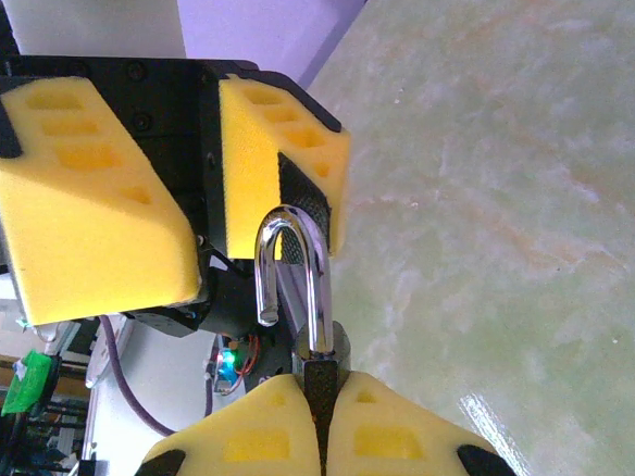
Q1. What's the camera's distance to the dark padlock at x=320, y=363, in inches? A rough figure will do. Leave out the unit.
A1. 3

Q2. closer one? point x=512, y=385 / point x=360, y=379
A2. point x=360, y=379

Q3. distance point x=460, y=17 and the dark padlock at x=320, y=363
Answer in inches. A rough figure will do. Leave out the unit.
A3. 15

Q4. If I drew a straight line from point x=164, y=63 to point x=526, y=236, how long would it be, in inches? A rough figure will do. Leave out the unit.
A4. 8

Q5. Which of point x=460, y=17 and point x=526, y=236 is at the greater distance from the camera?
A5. point x=460, y=17

